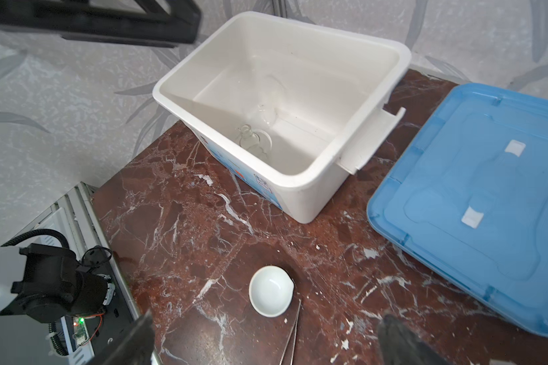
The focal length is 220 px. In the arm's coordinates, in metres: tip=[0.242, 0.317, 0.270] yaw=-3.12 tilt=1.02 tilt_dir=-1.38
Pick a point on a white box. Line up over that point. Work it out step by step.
White box: pixel (299, 79)
Spot straight below the gripper: (309, 333)
Offset right in the picture ≈ 0.031 m, ignoring height (the point only appears left of the landing spot because of the viewpoint)
Offset up in the picture ≈ 0.395 m
Picture right, in the arm's axes = (cos(yaw), sin(yaw)) = (cos(-3.12), sin(-3.12)) = (-1.000, -0.022)
Picture up, in the arm's axes = (-sin(yaw), cos(yaw)) = (0.022, -1.000)
Move = offset right * picture right + offset up * picture up = 0.031 * (-1.000, -0.022) + 0.395 * (0.022, -1.000) = (-0.022, -0.396) m
Goal = tip + move = (0.242, 0.317) + (-0.022, -0.396) = (0.220, -0.079) m
Distance to move = sqrt((-0.022)^2 + (-0.396)^2) = 0.397 m
Lined up before moving (within 0.02 m)? 0.397 >= 0.02, so no
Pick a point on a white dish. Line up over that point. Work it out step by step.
White dish: pixel (270, 283)
Spot straight below the gripper: (309, 333)
Offset right in the picture ≈ -0.051 m
Offset up in the picture ≈ 0.062 m
Picture right, in the arm's axes = (cos(yaw), sin(yaw)) = (cos(-3.12), sin(-3.12)) = (-1.000, -0.022)
Picture up, in the arm's axes = (-sin(yaw), cos(yaw)) = (0.022, -1.000)
Move = offset right * picture right + offset up * picture up = -0.051 * (-1.000, -0.022) + 0.062 * (0.022, -1.000) = (0.052, -0.061) m
Goal = tip + move = (0.242, 0.317) + (0.052, -0.061) = (0.294, 0.256) m
Distance to move = sqrt(0.052^2 + (-0.061)^2) = 0.080 m
Lined up before moving (within 0.02 m)? 0.080 >= 0.02, so no
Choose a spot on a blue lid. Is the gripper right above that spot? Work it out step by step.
Blue lid: pixel (480, 202)
Spot straight below the gripper: (309, 333)
Offset right in the picture ≈ 0.266 m
Offset up in the picture ≈ 0.154 m
Picture right, in the arm's axes = (cos(yaw), sin(yaw)) = (cos(-3.12), sin(-3.12)) = (-1.000, -0.022)
Picture up, in the arm's axes = (-sin(yaw), cos(yaw)) = (0.022, -1.000)
Move = offset right * picture right + offset up * picture up = 0.266 * (-1.000, -0.022) + 0.154 * (0.022, -1.000) = (-0.263, -0.160) m
Goal = tip + move = (0.242, 0.317) + (-0.263, -0.160) = (-0.021, 0.157) m
Distance to move = sqrt((-0.263)^2 + (-0.160)^2) = 0.308 m
Lined up (within 0.02 m)? 0.308 >= 0.02, so no
